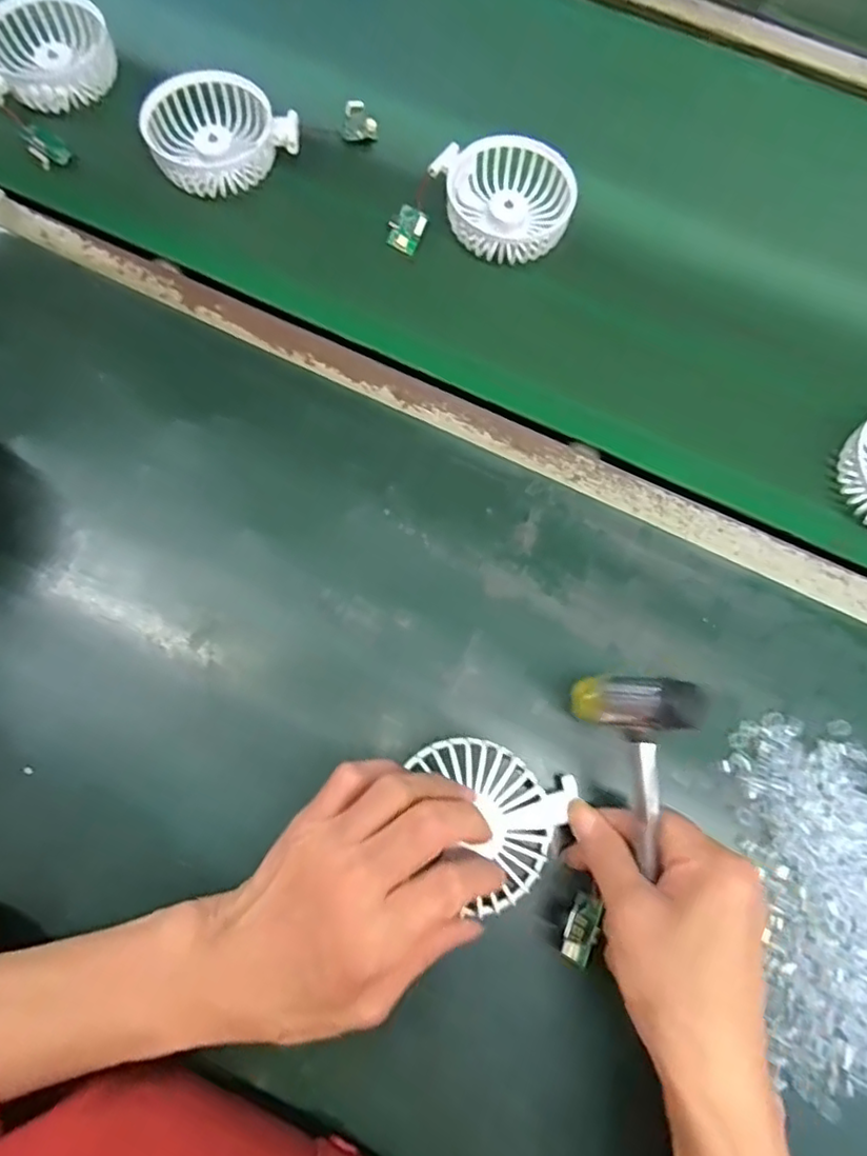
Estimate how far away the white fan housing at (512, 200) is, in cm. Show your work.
Edges: (428, 176), (574, 176)
Physical size: about 10.6 cm
Apparent size = 574 - 428 = 146 px
Focal length: about 630 px
Distance from the camera = focal length * physical size / apparent size = 630 * 10.6 / 146 = 45.7 cm
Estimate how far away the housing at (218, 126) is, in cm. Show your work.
Edges: (139, 132), (300, 132)
Physical size: about 11.5 cm
Apparent size = 300 - 139 = 161 px
Distance from the camera = focal length * physical size / apparent size = 630 * 11.5 / 161 = 45.0 cm
